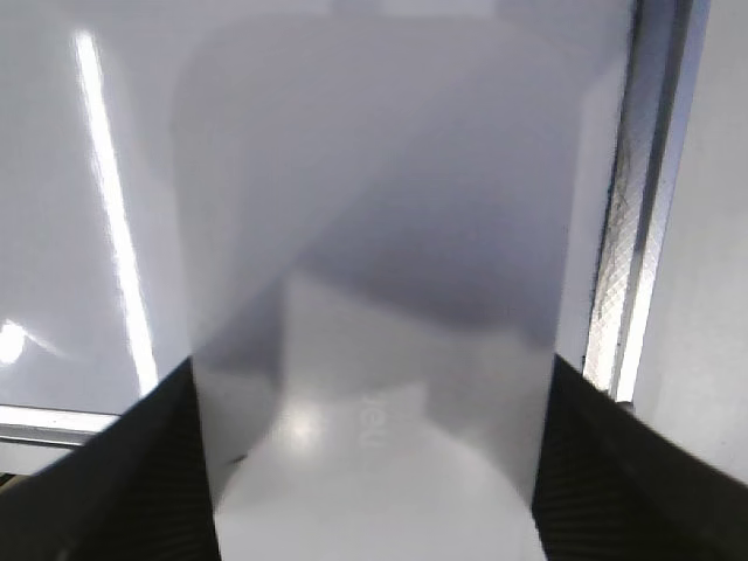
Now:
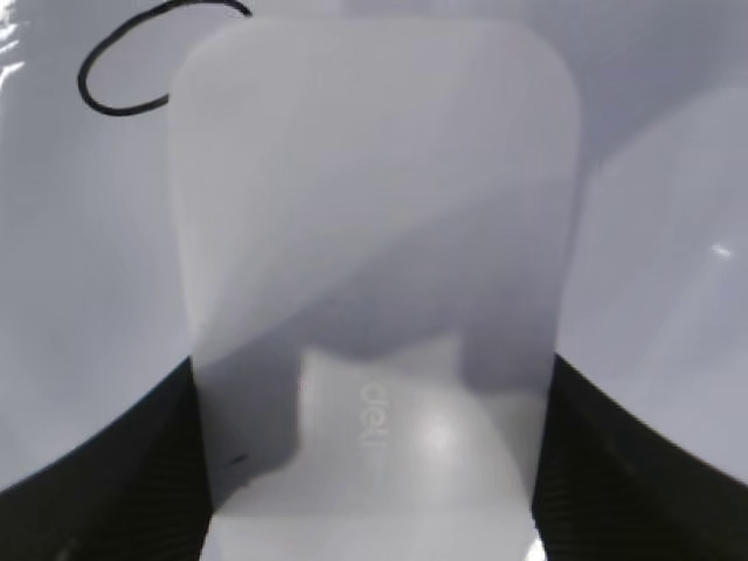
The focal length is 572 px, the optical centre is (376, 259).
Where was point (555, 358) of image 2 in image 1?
on the gripper
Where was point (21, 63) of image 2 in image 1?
out of view
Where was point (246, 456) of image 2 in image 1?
moved
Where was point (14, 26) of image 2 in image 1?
out of view
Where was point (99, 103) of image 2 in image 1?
out of view
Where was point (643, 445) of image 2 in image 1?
on the gripper
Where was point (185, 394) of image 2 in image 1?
on the gripper
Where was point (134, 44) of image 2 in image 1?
out of view
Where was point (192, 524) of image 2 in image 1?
on the gripper
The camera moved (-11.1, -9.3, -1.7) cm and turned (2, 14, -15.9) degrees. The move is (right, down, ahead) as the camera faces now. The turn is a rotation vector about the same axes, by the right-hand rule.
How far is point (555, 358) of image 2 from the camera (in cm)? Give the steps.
Match in image 1: it moves with the camera, so can't triangulate
Depth ≈ 10.7 cm
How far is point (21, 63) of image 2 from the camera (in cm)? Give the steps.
Match in image 1: out of view, so can't triangulate
Depth ≈ 16.7 cm
